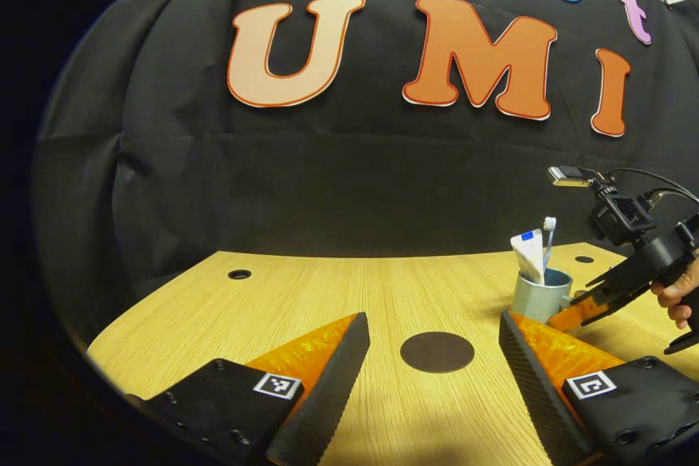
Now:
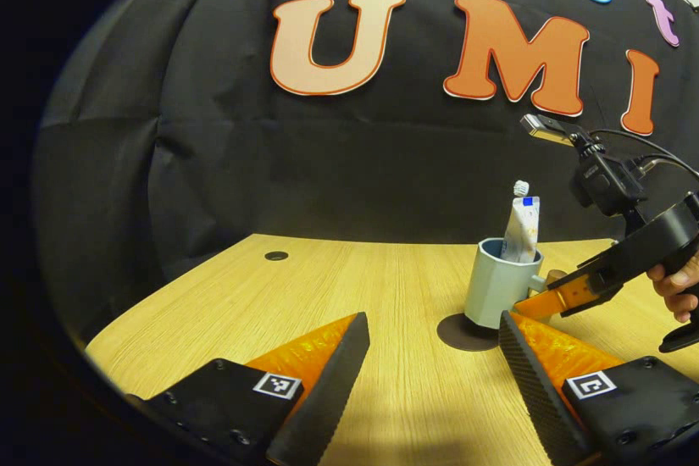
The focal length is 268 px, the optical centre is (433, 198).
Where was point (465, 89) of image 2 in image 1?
[425, 95]
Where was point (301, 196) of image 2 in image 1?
[261, 212]
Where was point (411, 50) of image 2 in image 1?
[370, 56]
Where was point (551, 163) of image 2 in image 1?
[520, 169]
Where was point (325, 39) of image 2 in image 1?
[282, 47]
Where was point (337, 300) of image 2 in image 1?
[298, 320]
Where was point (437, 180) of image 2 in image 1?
[399, 192]
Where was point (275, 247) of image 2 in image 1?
[238, 266]
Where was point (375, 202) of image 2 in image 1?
[336, 216]
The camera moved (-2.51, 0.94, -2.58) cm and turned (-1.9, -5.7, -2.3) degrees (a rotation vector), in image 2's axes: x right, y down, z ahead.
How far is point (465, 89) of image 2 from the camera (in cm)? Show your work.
Match in image 1: (425, 95)
Lens distortion: too large to triangulate
Depth ≈ 55.9 cm
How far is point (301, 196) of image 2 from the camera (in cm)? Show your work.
Match in image 1: (261, 212)
Lens distortion: too large to triangulate
Depth ≈ 60.0 cm
